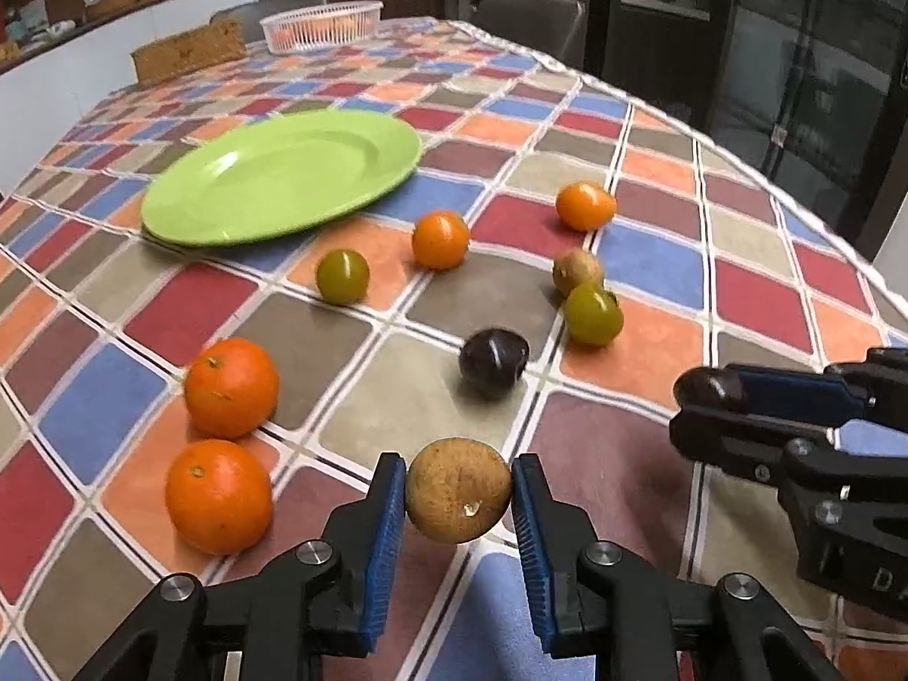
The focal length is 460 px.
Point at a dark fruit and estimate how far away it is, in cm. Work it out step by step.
Location: (494, 358)
Edges: (474, 387), (511, 331)
Size in the image = √((511 - 474)² + (387 - 331)²) = 67 px
Actual size ≈ 2.7 cm
Depth = focal length × actual size / size in the image = 460 × 2.7 / 67 = 18.5 cm
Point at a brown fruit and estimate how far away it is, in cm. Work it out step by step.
Location: (461, 484)
Edges: (452, 543), (464, 438)
Size in the image = √((464 - 452)² + (543 - 438)²) = 106 px
Actual size ≈ 2.7 cm
Depth = focal length × actual size / size in the image = 460 × 2.7 / 106 = 11.7 cm
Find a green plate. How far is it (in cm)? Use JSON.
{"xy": [284, 175], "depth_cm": 32.4}
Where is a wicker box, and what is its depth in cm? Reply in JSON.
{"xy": [218, 42], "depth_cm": 72.7}
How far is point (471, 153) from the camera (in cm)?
35.4
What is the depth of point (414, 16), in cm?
202.9
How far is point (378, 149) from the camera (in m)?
0.33
